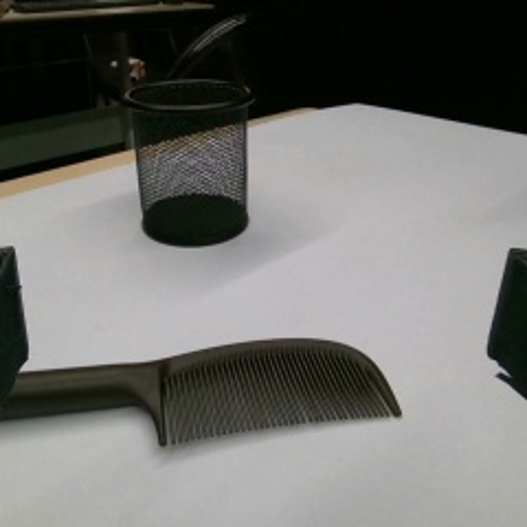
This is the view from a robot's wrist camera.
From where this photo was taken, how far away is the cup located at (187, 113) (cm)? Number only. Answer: 28.9
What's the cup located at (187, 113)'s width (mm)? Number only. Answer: 76
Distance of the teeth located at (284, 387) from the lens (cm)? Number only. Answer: 21.8
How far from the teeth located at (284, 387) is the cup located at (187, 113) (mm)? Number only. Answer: 171
